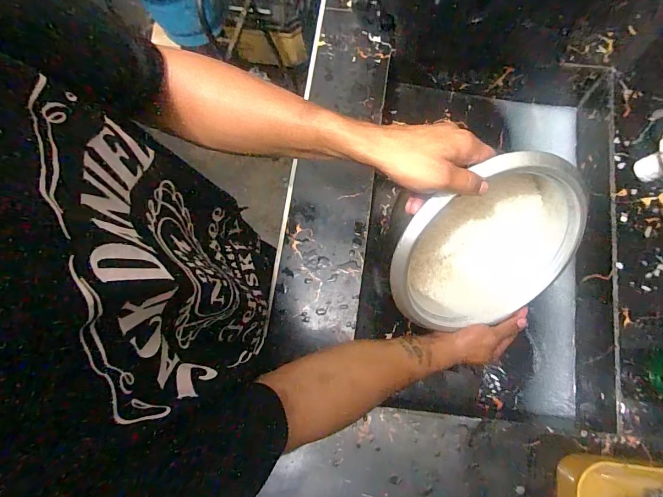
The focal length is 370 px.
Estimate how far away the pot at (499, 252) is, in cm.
49.4
